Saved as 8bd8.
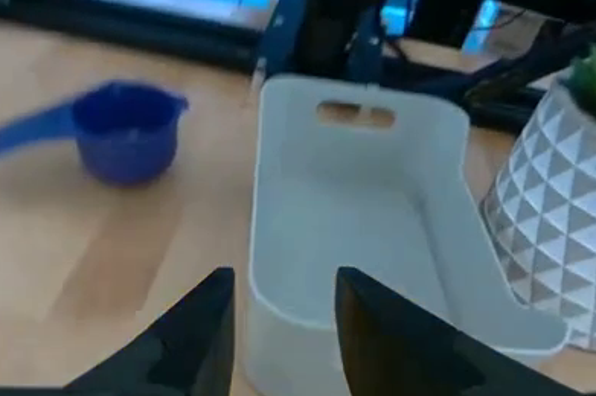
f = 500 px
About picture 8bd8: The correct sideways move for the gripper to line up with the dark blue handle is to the left.
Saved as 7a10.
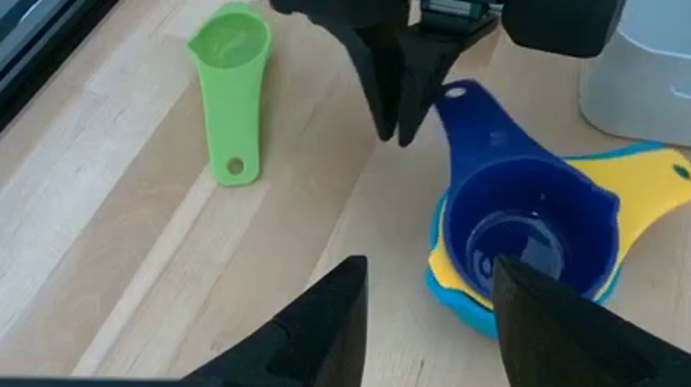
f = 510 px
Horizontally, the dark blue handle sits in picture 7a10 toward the right.
